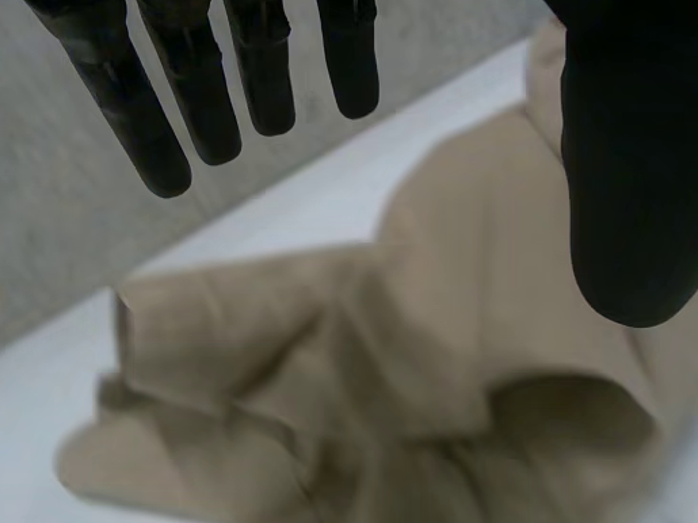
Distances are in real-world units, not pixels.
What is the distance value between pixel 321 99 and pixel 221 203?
8.63 inches

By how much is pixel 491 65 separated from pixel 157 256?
61.7 cm

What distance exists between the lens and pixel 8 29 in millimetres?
607

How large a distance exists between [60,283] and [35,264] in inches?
1.45

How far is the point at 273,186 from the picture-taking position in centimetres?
78.9

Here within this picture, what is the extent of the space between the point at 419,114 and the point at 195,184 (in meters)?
0.346

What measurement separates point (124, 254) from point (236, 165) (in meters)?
0.196

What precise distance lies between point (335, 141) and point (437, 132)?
0.182m

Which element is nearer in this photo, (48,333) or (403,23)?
(48,333)

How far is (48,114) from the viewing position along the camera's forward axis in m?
0.642

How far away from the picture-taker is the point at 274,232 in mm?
649

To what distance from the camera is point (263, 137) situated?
77.4cm

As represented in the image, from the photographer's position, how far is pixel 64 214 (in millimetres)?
671

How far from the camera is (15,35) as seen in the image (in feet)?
2.005

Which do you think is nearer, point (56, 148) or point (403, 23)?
point (56, 148)

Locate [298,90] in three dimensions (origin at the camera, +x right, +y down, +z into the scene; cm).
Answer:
(-7.4, -25.2, 78.5)

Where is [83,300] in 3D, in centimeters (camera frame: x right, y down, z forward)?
(-34.8, 5.1, 69.6)

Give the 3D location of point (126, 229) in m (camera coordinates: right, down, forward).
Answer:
(-0.296, -0.042, 0.709)

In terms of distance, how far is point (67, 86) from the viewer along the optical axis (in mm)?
645

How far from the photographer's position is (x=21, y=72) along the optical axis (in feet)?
2.036
